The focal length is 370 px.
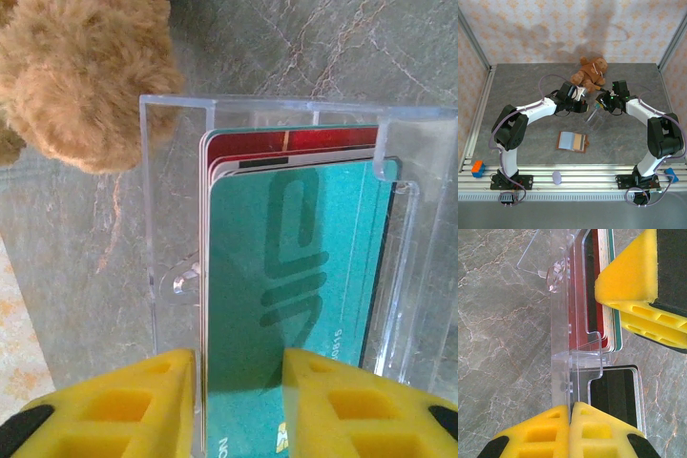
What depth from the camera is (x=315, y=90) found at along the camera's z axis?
0.16m

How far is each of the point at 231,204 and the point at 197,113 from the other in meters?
0.15

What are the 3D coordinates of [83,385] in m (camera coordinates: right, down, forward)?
(-0.028, 0.030, 0.072)

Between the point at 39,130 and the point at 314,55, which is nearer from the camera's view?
the point at 39,130

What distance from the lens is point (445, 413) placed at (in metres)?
0.06

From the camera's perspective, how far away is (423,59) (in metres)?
0.13

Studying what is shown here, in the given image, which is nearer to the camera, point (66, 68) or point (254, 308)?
point (254, 308)

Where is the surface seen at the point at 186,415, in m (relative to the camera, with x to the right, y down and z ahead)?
(-0.009, 0.040, 0.080)

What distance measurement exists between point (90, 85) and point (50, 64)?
0.043 ft

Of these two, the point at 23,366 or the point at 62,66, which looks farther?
the point at 23,366

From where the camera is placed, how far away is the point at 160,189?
26.3 cm

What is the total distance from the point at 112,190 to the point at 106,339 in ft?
0.61

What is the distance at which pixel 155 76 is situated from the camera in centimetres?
12.3

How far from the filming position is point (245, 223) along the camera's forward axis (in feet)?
0.27

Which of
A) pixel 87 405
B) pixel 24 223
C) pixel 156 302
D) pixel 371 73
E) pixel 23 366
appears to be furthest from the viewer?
pixel 23 366

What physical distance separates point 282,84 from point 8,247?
63.0 cm

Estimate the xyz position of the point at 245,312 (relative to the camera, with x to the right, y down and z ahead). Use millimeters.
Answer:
(4, 20, 89)

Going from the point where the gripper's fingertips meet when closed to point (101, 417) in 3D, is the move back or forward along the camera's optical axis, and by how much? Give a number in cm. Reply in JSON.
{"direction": "back", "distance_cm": 2.3}

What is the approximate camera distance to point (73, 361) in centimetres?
52.3

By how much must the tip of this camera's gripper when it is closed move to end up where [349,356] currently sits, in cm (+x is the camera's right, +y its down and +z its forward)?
(3.5, 0.6, 2.2)

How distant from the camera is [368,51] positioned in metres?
0.14

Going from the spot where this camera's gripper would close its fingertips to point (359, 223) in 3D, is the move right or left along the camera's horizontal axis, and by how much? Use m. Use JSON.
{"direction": "right", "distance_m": 0.033}

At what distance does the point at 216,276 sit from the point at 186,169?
164mm

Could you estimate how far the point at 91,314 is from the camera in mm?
427

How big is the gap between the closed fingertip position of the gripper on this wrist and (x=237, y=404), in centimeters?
1.1

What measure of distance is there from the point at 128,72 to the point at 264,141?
6.0 cm

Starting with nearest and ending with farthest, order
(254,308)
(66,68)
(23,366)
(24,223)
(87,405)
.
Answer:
(87,405), (254,308), (66,68), (24,223), (23,366)
